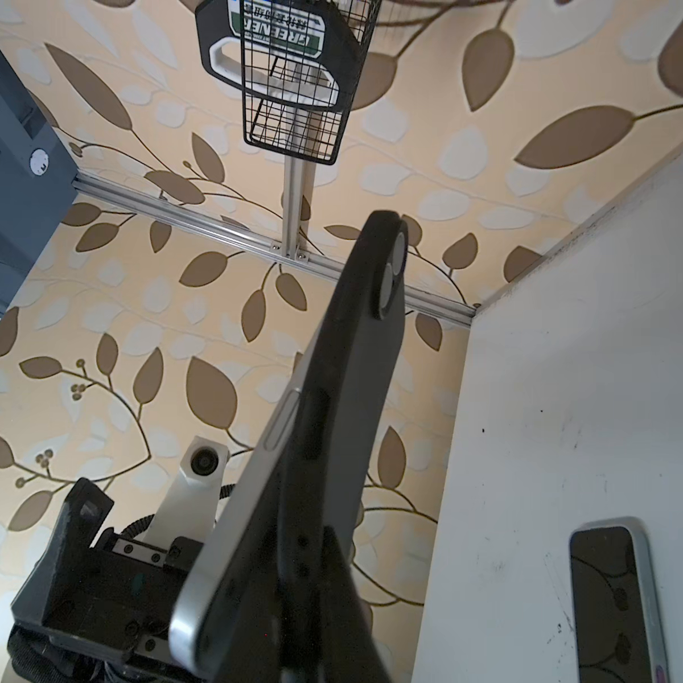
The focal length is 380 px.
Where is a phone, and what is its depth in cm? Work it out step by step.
Pixel: (618, 624)
Edge pixels: (574, 606), (656, 599)
Apparent span = √((656 − 574)² + (606 − 599)²) = 82 px
Real span ≈ 6.9 cm
Depth = focal length × real span ÷ apparent span = 380 × 6.9 ÷ 82 = 32.0 cm
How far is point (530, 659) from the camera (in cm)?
38.4
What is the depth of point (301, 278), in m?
0.886
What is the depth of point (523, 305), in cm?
60.9
